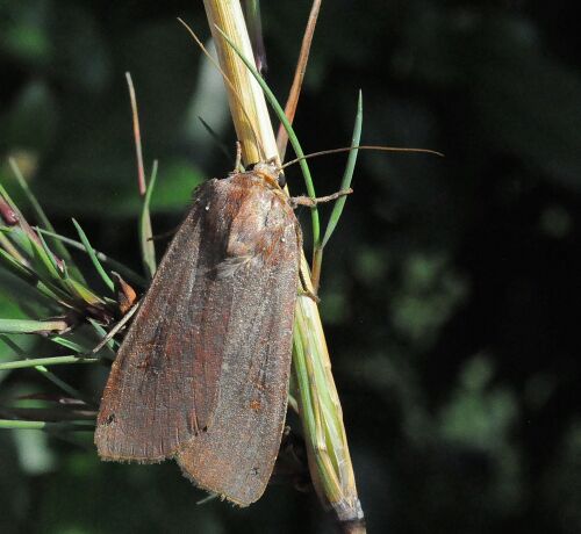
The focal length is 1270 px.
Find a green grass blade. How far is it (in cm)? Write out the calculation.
Position in the image: (291, 136)
Opposite edges: (216, 27), (318, 245)
Size in pixels = √((318 - 216)² + (245 - 27)²) = 241 px
Actual size ≈ 2.0 cm
Distance from the camera = focal length · actual size / size in pixels = 1270 · 2.0 / 241 = 10.5 cm
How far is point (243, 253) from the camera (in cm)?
13.7
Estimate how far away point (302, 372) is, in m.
0.107
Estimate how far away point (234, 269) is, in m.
0.135
